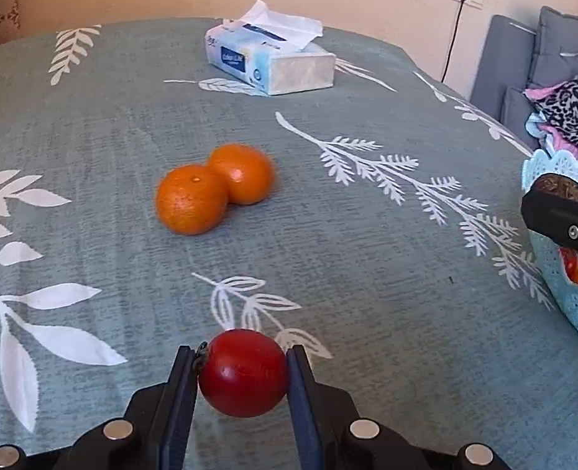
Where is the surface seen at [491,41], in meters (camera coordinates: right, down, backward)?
(0.870, -0.811, -1.301)

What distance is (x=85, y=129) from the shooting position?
0.273 m

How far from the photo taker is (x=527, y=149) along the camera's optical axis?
388 millimetres

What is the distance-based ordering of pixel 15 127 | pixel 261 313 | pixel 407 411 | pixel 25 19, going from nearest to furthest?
pixel 407 411 → pixel 261 313 → pixel 15 127 → pixel 25 19

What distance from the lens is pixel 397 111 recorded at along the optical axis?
1.287 ft

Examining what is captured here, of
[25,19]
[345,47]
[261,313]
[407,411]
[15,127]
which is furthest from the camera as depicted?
[25,19]

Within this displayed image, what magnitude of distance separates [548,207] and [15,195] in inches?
12.02

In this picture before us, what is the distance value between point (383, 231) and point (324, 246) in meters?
0.045

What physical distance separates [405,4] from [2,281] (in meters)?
1.427

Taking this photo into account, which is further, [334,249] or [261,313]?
[334,249]

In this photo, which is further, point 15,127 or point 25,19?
point 25,19

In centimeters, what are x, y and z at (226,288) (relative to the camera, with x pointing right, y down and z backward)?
(-3.1, 2.6, -18.5)

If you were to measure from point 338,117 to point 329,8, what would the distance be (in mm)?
982

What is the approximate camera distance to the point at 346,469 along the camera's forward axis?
0.219ft

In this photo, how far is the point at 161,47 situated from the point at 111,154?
24.4 centimetres

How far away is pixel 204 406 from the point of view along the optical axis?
0.452 ft

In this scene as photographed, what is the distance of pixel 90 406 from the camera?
0.126 m

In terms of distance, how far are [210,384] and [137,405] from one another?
0.027m

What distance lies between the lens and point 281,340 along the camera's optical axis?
16.8cm

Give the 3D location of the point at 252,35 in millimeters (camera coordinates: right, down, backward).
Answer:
(-33, -216, -373)

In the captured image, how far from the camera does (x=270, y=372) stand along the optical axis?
0.105 m

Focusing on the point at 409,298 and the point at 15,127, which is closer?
the point at 409,298

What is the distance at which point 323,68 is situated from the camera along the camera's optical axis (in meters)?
0.383
